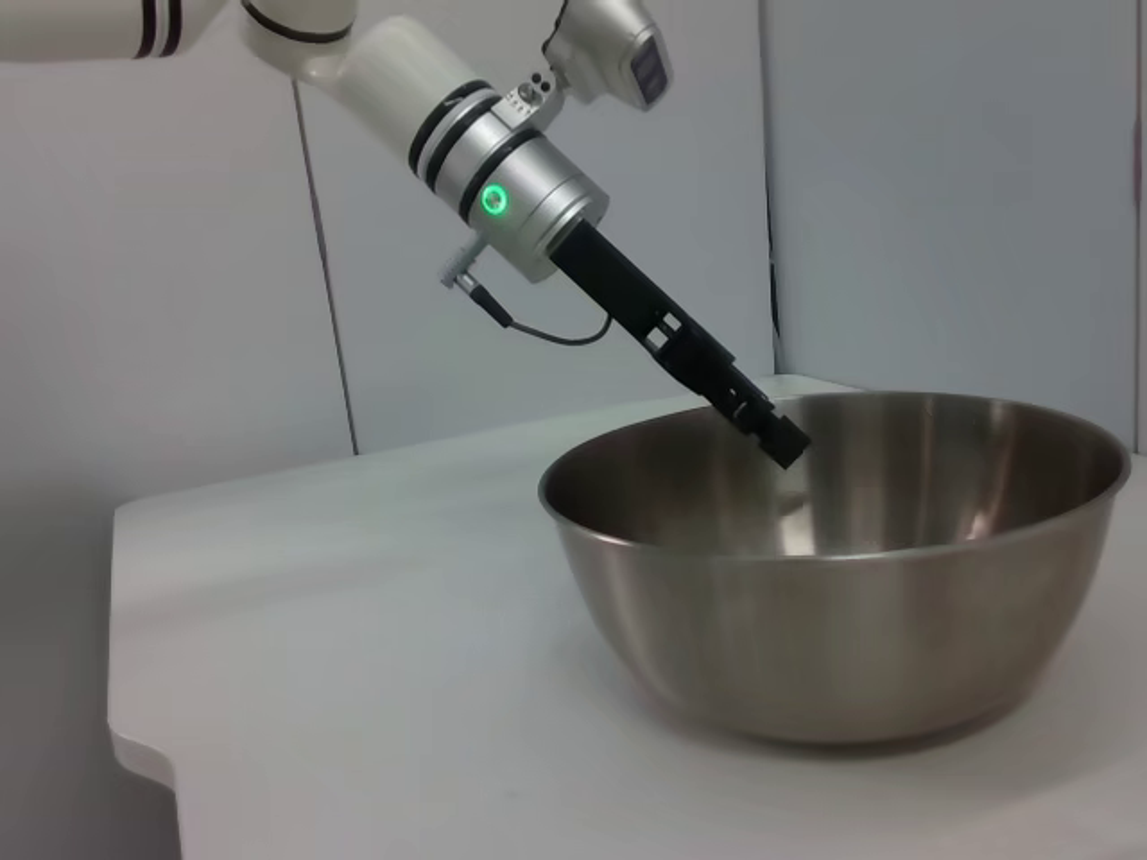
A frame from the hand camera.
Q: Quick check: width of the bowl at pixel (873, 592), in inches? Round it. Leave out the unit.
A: 7
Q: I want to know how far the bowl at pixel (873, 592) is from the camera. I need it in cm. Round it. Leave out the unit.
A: 34
